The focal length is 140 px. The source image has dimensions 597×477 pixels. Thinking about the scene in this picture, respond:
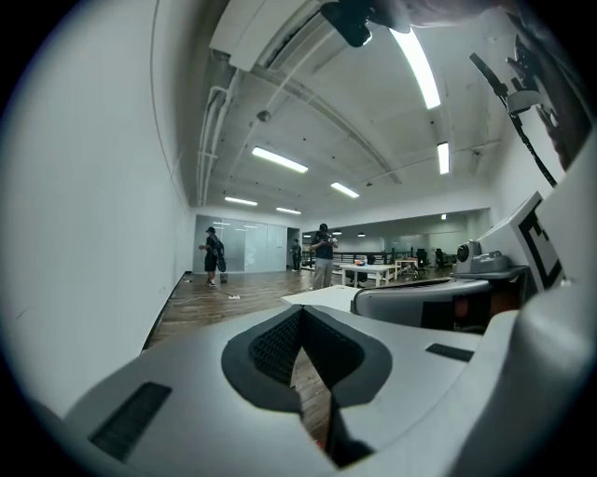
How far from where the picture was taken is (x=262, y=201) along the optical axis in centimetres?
621.7

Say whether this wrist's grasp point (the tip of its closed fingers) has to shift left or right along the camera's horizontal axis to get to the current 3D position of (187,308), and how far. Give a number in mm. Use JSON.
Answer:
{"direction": "left", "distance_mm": 1893}

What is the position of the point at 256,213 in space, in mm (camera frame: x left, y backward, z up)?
(1930, -6087, 991)

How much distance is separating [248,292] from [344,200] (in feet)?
16.023

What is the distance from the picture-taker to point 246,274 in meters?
5.415

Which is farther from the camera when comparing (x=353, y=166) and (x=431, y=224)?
(x=431, y=224)

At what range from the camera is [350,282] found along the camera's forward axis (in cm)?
377.0

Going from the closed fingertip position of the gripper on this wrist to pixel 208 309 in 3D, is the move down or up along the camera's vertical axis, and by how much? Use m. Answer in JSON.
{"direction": "down", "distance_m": 1.198}

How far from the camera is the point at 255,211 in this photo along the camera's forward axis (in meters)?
6.046

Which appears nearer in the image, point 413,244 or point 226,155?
point 226,155

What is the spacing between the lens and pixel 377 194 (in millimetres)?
4654

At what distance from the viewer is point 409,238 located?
17.215ft

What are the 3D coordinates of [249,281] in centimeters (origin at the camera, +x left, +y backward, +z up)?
(163.8, -428.9, -147.6)

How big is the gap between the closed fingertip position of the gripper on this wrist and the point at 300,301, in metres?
0.751

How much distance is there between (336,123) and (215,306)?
4039mm

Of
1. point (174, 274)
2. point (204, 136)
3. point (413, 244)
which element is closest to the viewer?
point (204, 136)

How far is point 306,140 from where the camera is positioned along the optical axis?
9.590 ft

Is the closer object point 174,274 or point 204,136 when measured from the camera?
point 204,136

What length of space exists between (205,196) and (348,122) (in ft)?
13.840

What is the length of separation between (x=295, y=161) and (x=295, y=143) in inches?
33.42

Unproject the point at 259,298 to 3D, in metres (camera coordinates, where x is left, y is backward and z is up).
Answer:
(0.884, -2.865, -1.362)

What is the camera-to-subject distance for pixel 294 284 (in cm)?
424.6

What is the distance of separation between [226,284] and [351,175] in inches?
200.89

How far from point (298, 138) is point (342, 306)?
3.426m

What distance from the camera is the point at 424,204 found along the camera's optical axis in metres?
3.449

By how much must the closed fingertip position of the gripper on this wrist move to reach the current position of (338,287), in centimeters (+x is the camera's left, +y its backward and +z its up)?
(-30.2, -100.0, -37.2)

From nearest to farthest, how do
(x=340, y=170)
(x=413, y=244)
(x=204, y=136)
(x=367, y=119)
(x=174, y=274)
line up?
(x=204, y=136) → (x=367, y=119) → (x=174, y=274) → (x=340, y=170) → (x=413, y=244)
